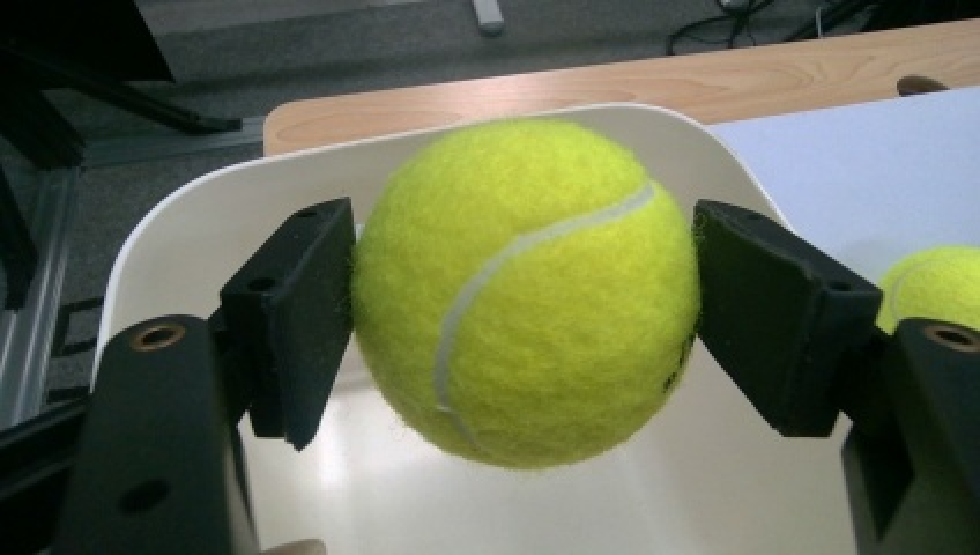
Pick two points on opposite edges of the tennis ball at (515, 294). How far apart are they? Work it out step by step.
Actual size ~ 6.8 cm
Edges: (353, 311), (696, 277)
Size in the image = sqrt((696 - 353)**2 + (311 - 277)**2) = 345 px
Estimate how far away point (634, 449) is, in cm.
24.1
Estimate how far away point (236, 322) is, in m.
0.08
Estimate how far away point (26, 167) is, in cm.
110.5
